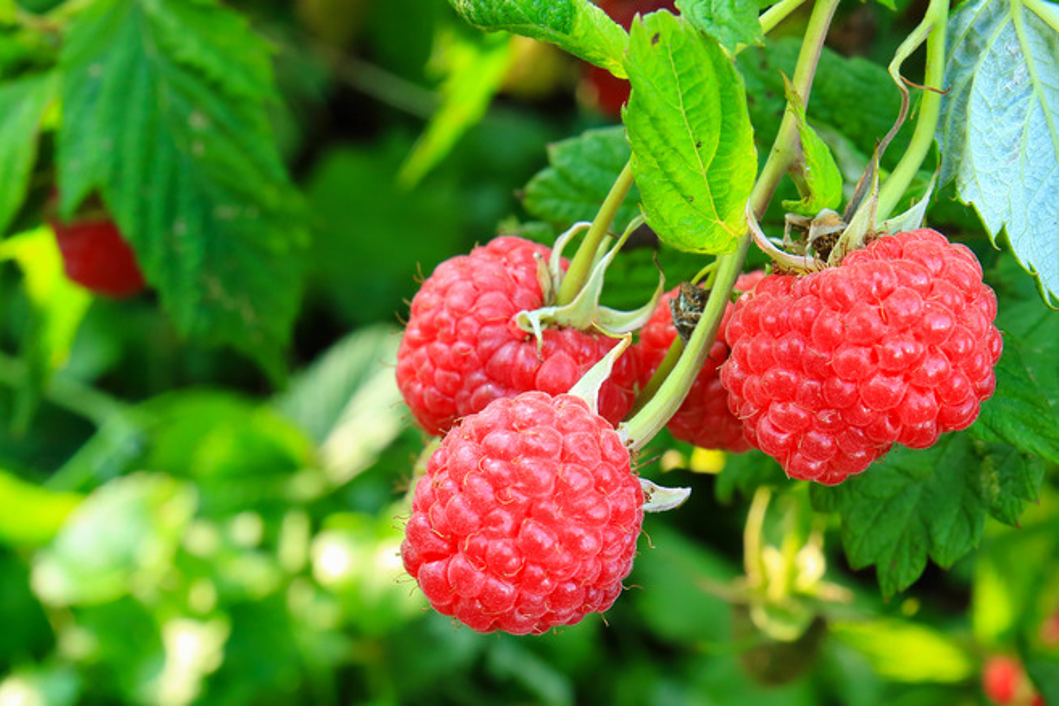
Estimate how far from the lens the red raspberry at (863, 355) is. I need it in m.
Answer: ~0.129 meters.
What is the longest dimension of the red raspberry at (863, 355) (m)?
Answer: ~0.022 meters.
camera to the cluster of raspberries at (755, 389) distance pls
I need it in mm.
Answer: ~132 millimeters.
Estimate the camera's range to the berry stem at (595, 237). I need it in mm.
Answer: ~139 millimeters.
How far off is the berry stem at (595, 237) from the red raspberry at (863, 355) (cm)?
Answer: ~2.4 centimeters.
